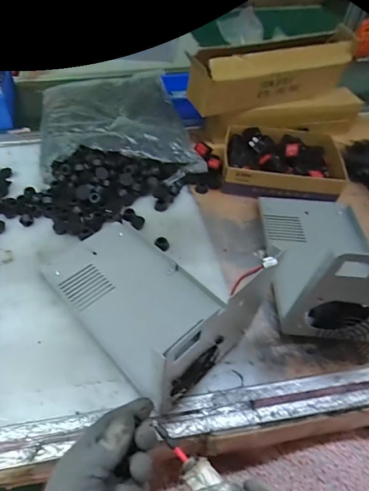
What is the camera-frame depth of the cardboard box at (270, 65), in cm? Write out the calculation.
Edges: (187, 87), (352, 59)
Real span parallel to the image plane ≈ 32.0 cm
Apparent span = √((352 − 187)² + (87 − 59)²) = 167 px
Focal length ≈ 330 px
Depth = focal length × real span ÷ apparent span = 330 × 32.0 ÷ 167 = 63.2 cm
